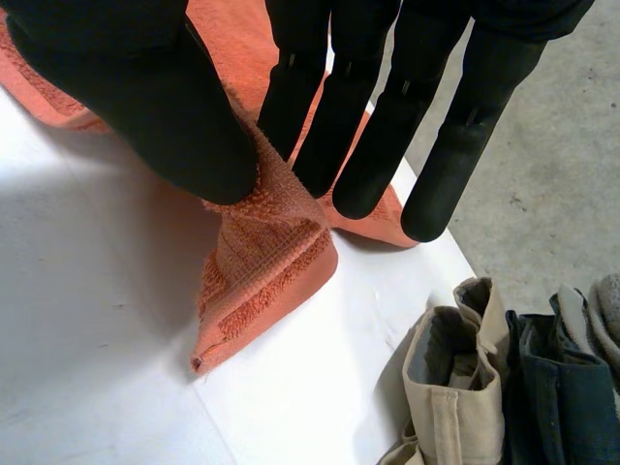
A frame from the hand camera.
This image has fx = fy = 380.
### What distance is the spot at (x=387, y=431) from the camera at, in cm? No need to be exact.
I'd say 22 centimetres.

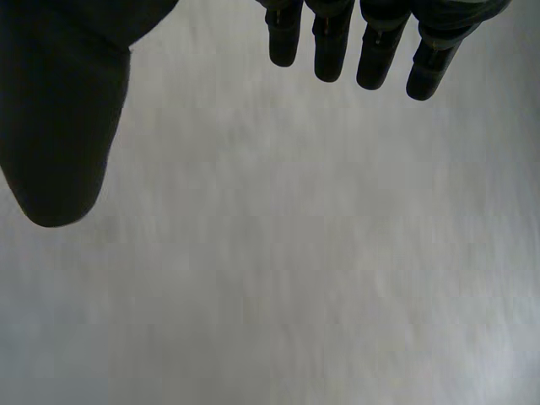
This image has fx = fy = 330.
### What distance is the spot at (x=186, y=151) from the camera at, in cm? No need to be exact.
I'd say 64 centimetres.

